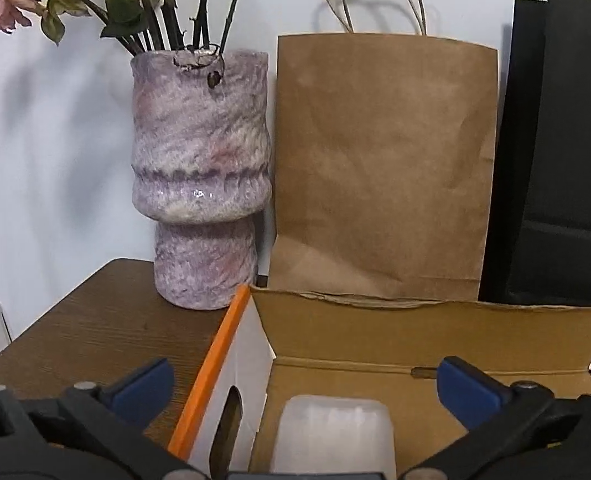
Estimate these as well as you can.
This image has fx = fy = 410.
Which is closest to the camera between the white container located at column 334, row 433 and pixel column 112, row 159?
a) pixel column 112, row 159 b) the white container located at column 334, row 433
b
What is the distance between the camera and pixel column 346, row 165?
a) 14.1 in b) 6.7 in
a
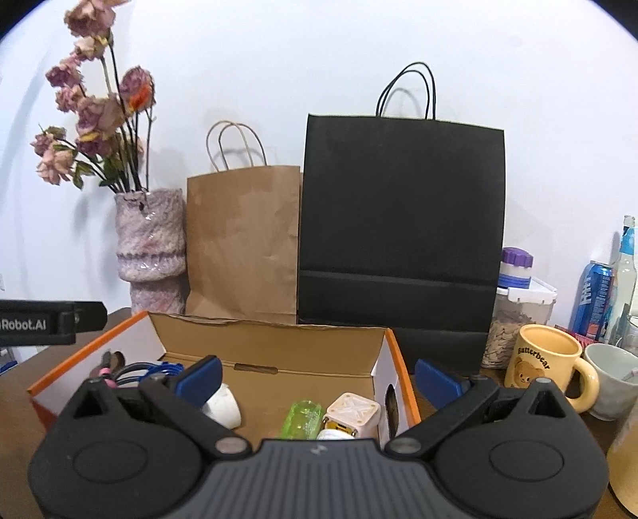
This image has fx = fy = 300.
Which is closest to the camera between the cream cube located at column 353, row 411 and pixel column 111, row 184?
a) the cream cube located at column 353, row 411 b) pixel column 111, row 184
a
What is the distance between the camera and the yellow bear mug located at column 546, row 367?
a) 5.3 in b) 10.0 in
b
